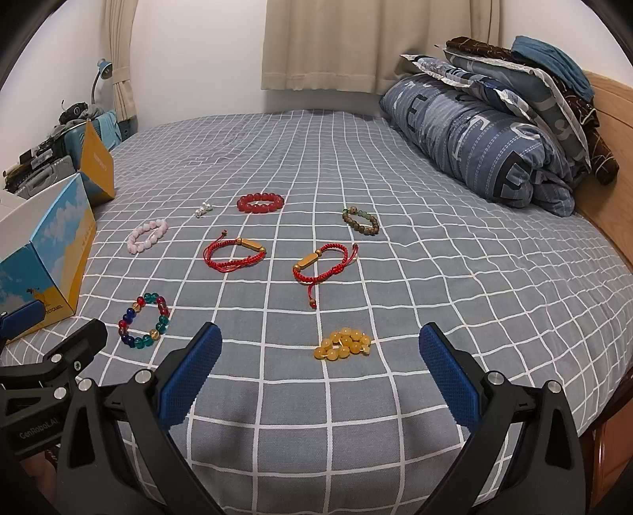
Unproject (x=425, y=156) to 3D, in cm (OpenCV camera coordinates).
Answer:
(36.4, -35.8, 76.0)

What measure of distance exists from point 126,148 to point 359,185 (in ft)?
3.819

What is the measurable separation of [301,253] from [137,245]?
9.54 inches

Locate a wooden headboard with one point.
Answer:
[609,131]

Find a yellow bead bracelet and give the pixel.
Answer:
[343, 344]

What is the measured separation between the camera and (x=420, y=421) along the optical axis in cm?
13.3

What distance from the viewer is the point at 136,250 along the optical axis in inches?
10.50

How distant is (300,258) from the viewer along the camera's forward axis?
0.278 meters

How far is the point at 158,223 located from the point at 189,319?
214 millimetres

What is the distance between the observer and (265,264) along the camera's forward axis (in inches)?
10.52

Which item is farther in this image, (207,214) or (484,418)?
(207,214)

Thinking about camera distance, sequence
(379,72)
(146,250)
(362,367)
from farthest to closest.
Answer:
1. (379,72)
2. (146,250)
3. (362,367)

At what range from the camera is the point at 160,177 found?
1.731ft

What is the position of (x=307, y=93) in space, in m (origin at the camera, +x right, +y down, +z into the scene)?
(-0.079, -0.811, 1.006)

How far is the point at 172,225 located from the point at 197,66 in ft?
3.784

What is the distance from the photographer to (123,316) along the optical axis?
17.9cm

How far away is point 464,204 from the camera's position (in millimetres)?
415

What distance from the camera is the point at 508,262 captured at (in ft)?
0.922

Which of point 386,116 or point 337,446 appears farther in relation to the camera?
point 386,116
